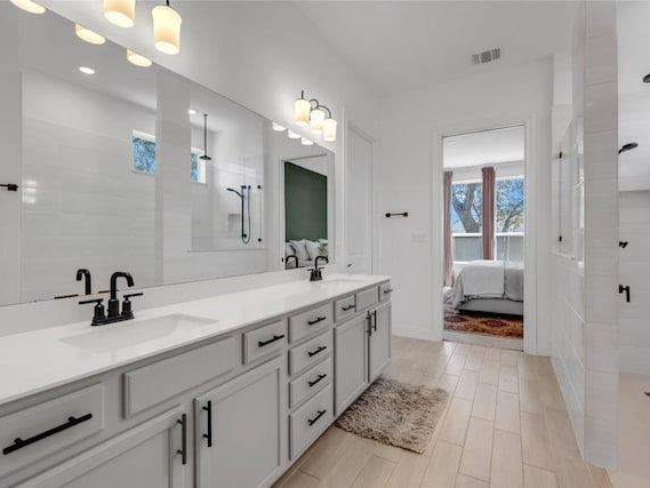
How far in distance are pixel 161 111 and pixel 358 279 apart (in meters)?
1.74

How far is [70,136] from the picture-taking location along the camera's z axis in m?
1.26

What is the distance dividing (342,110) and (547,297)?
271 cm

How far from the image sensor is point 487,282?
4.50 meters

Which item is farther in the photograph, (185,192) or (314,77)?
(314,77)

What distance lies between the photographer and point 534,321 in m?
3.21

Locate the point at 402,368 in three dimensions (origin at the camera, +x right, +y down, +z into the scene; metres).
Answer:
(0.69, 1.10, 2.90)

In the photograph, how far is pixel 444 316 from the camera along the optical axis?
185 inches

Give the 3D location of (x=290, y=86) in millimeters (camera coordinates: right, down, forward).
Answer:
(-254, -1184, 2486)

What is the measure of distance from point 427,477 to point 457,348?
202 cm

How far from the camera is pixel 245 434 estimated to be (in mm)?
1261

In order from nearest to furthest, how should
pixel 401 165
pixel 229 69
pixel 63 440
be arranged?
pixel 63 440
pixel 229 69
pixel 401 165

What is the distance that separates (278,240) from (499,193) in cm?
640

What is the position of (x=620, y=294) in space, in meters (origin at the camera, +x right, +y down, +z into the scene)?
(2.50, 0.42, 2.69)

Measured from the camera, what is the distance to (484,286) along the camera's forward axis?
451cm

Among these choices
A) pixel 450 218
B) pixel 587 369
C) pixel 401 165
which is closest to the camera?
pixel 587 369

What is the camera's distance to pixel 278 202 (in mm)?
2342

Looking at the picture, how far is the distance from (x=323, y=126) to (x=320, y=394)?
205 centimetres

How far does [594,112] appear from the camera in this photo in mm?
1638

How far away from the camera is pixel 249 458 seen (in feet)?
4.20

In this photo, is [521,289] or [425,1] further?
[521,289]

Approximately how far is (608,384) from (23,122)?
272 cm

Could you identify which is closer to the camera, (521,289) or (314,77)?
(314,77)
